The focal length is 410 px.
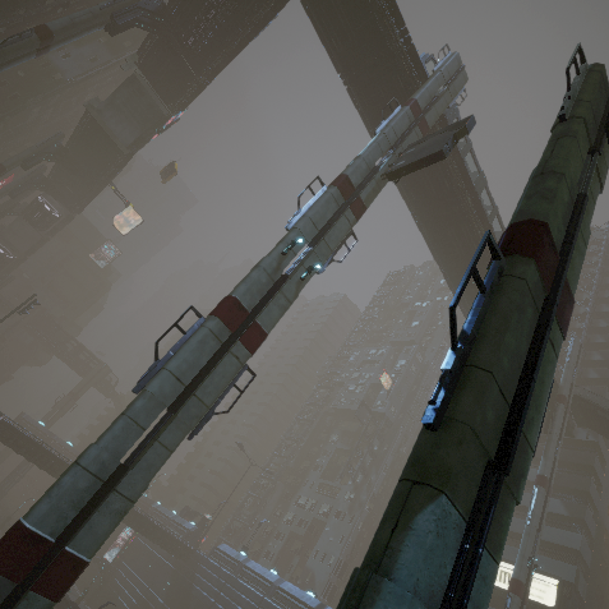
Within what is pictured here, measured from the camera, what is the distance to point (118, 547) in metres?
57.4

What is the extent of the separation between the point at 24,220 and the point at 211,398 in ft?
224

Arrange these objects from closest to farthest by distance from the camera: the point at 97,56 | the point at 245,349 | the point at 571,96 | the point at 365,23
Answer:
the point at 571,96, the point at 245,349, the point at 365,23, the point at 97,56

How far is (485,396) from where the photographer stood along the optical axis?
524cm

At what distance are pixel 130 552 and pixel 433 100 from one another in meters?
63.6

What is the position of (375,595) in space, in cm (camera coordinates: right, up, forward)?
(72, -294, 383)

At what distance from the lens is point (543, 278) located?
6987mm

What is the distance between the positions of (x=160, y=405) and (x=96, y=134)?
43436 millimetres

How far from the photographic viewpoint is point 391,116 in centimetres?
2383

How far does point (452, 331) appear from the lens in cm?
557

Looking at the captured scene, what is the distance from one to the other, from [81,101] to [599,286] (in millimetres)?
86645

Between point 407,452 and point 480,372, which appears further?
point 407,452

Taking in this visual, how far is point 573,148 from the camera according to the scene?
30.2 ft

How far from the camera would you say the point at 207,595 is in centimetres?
4090

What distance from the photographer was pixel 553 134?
1002 cm

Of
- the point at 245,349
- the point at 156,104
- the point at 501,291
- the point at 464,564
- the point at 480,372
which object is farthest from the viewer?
the point at 156,104

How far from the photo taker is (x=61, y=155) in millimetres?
51428

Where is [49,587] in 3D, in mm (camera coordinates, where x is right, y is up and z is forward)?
(-6661, -7456, 10313)

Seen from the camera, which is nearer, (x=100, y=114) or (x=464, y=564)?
(x=464, y=564)

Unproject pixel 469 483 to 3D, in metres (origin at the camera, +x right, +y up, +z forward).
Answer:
(2.06, -2.24, 4.83)

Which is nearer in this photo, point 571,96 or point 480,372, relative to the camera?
point 480,372

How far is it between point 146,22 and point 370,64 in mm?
18963

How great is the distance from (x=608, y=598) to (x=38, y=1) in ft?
255
